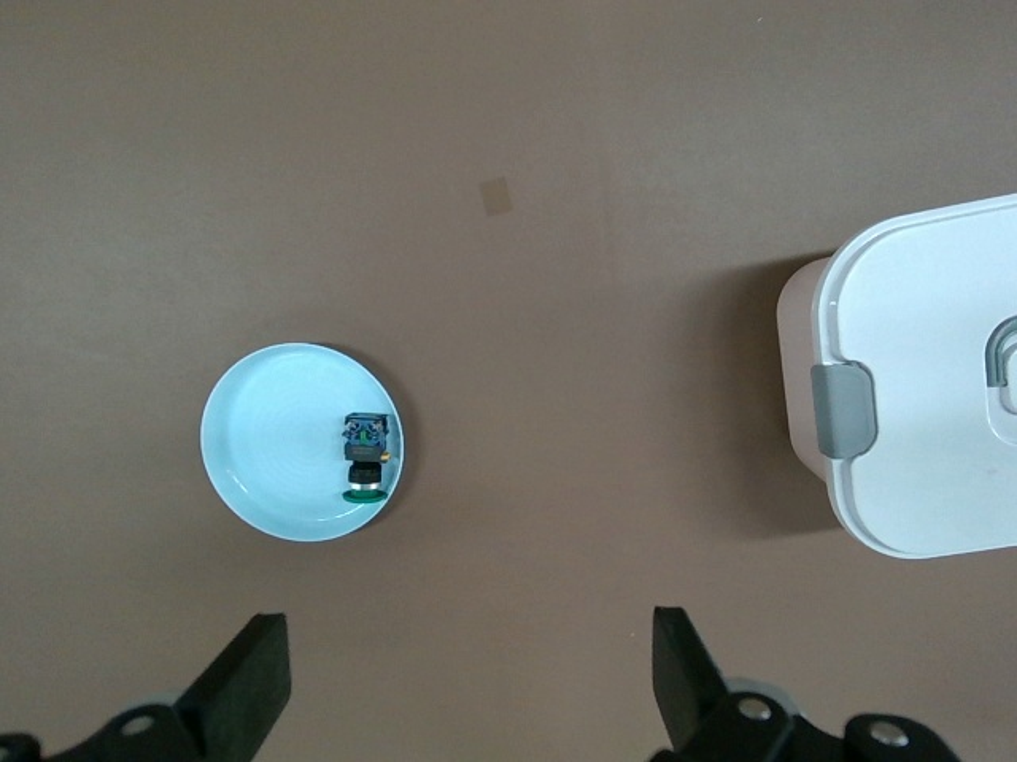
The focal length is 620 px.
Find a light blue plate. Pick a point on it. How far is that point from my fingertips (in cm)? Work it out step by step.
Where the fingertips would meet: at (474, 620), depth: about 16.4 cm
Light blue plate: at (277, 408), depth: about 56.6 cm
Ahead = object depth - fingertip depth = 56.6 - 16.4 = 40.2 cm
Right of the fingertips: about -20.7 cm
Down from the fingertips: about -4.3 cm
Distance = sqrt(ahead^2 + right^2 + down^2) = sqrt(40.2^2 + (-20.7)^2 + (-4.3)^2) = 45.4 cm
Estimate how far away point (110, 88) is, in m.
0.525
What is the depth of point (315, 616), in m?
0.598
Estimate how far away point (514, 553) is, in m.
0.584
